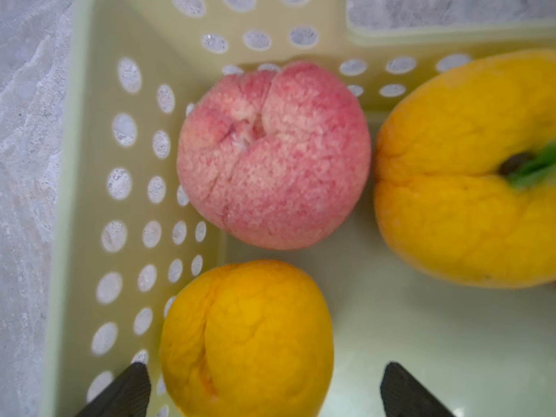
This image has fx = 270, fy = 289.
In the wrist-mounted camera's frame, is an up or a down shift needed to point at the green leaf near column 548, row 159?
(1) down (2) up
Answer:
2
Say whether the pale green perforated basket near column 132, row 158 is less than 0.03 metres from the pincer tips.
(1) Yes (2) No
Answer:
2
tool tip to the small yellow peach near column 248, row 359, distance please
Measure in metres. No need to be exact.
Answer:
0.02 metres
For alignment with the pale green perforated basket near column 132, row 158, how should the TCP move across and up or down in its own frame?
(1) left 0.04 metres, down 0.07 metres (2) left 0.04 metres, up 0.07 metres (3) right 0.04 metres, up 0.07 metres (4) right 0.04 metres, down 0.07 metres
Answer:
2
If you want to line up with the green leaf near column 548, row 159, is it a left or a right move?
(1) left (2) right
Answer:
2
